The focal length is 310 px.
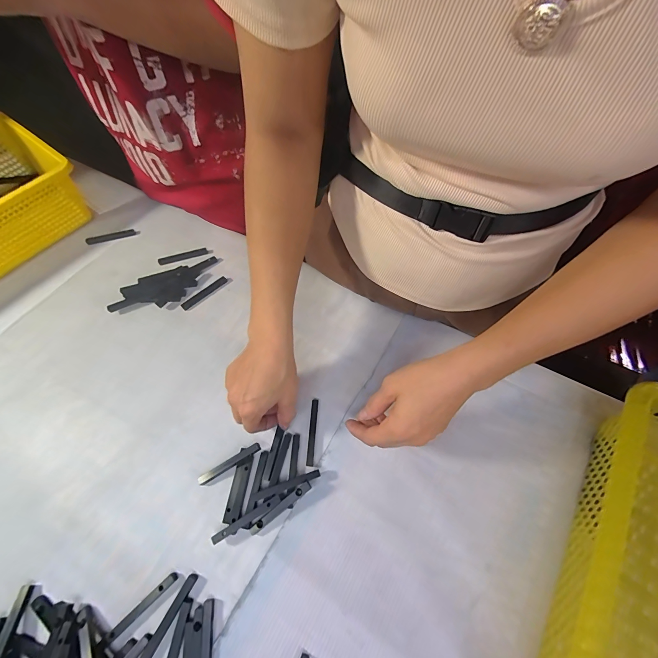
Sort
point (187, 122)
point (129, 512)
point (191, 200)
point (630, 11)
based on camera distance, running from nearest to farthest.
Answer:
point (630, 11), point (129, 512), point (187, 122), point (191, 200)

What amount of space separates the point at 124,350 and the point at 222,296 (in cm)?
15.2

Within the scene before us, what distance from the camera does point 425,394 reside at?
261mm

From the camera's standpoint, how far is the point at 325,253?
0.435 metres

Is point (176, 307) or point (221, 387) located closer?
point (221, 387)

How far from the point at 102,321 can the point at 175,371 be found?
0.467 feet

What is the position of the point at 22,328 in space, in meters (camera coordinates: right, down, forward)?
(-0.438, -0.001, 0.438)

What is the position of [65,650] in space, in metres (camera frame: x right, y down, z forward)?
(-0.231, 0.282, 0.269)

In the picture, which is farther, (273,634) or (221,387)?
(221,387)

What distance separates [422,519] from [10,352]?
572 mm

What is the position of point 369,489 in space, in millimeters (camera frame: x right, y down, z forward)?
(45, 179, 344)

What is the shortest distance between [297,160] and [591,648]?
449 mm

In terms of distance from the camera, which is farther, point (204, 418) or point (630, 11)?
point (204, 418)

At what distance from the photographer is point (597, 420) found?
1.223ft

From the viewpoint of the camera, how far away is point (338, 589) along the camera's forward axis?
0.302 m

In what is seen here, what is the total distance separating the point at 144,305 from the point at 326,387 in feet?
0.965

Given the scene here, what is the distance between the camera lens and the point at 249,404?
30.6 cm

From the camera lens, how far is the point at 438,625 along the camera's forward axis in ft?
0.943

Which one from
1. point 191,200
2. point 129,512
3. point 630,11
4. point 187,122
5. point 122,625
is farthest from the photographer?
point 191,200

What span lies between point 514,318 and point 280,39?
272 mm

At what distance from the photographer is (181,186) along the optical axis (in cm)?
46.4

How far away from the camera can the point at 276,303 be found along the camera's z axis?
0.307 m

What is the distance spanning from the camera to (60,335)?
43.2 cm
